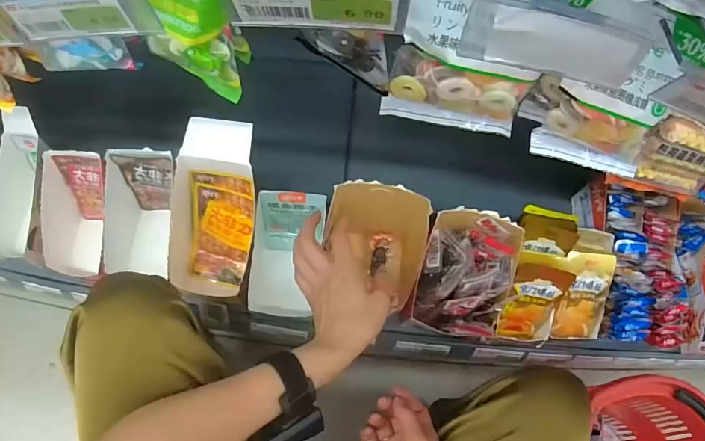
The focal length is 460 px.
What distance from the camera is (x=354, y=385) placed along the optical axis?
713mm

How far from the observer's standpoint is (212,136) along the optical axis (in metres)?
0.51

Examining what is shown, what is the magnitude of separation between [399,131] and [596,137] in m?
0.36

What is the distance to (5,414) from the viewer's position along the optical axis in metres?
0.65

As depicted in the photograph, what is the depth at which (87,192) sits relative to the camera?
594 millimetres

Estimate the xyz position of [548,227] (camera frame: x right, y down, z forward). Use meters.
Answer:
(0.242, 0.006, 0.529)

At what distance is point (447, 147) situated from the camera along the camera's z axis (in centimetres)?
70.8

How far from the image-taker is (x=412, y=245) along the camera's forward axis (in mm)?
643

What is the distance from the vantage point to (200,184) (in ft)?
1.86

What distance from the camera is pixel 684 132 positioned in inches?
14.41

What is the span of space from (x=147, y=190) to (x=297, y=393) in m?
0.38

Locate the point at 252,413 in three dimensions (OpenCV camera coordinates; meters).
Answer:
(-0.073, 0.146, 0.322)

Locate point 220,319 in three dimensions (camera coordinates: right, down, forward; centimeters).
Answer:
(-17.7, 13.3, 59.4)

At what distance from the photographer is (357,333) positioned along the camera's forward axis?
1.328 ft
